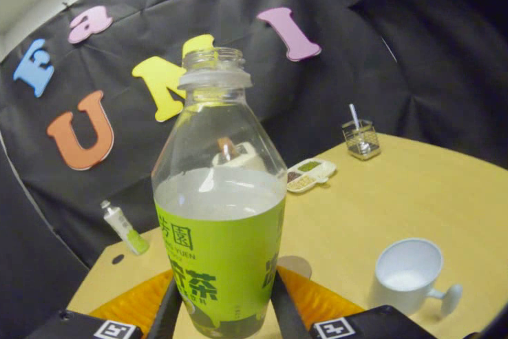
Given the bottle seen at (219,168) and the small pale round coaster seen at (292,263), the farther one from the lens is the small pale round coaster.
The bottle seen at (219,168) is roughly 5.4 centimetres across.
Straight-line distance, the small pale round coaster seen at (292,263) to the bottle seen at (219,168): 32.6 centimetres.
